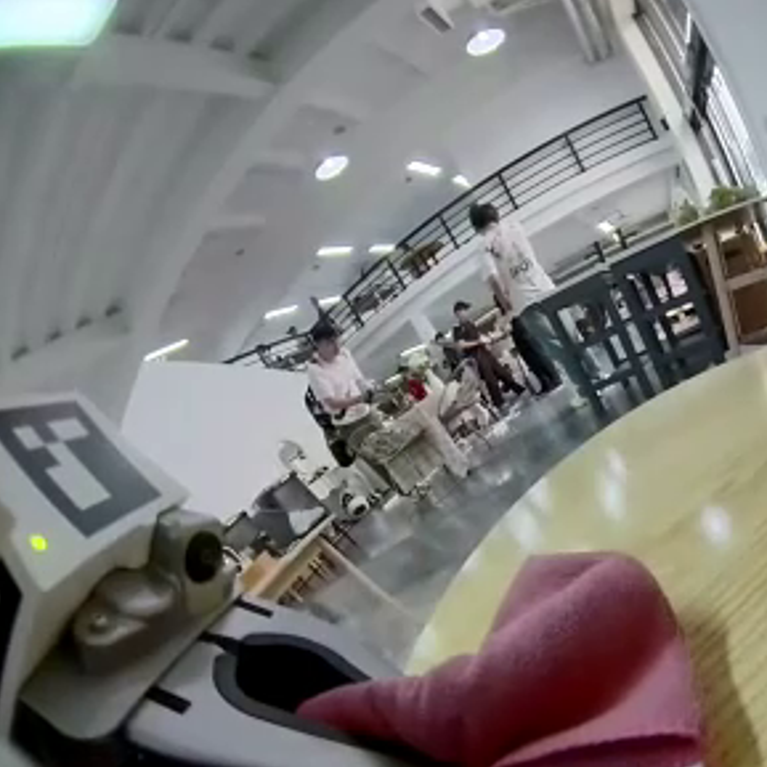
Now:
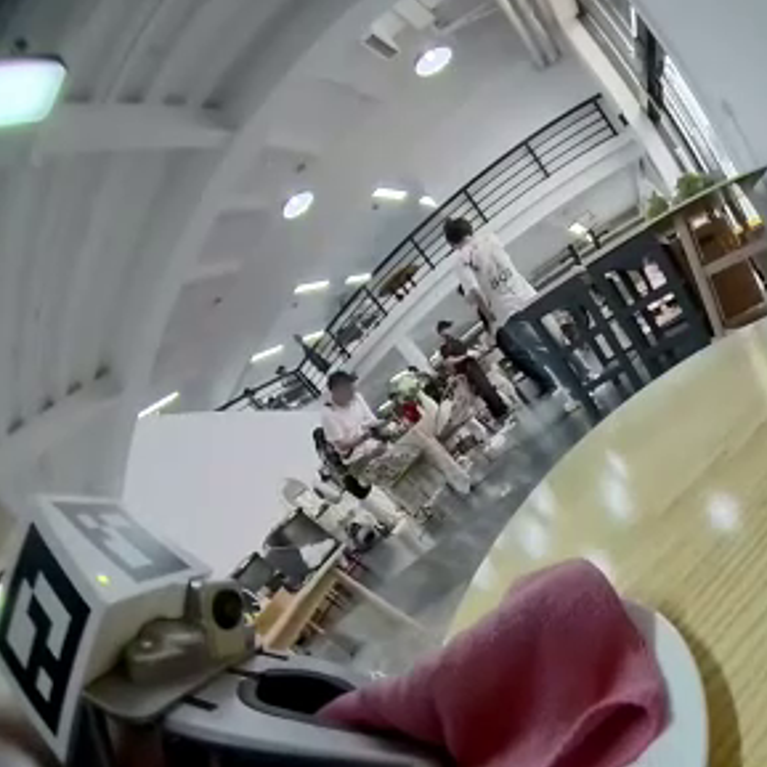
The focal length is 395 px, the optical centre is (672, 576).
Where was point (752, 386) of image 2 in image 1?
[764, 410]
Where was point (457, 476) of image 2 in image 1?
[455, 459]
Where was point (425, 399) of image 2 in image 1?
[433, 378]
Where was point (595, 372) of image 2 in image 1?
[606, 372]
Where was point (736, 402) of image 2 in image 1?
[747, 425]
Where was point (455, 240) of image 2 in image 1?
[479, 225]
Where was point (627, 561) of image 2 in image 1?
hidden
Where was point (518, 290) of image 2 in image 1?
[537, 282]
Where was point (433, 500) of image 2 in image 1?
[428, 480]
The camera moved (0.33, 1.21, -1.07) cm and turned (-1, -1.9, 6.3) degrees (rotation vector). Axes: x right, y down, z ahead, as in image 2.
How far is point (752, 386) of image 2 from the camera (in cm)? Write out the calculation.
In image 1: (764, 410)
Lens distortion: too large to triangulate
Depth by eye ≈ 28.0 cm
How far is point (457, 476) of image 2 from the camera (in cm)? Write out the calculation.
In image 1: (455, 459)
Lens distortion: too large to triangulate
Depth by eye ≈ 295.2 cm
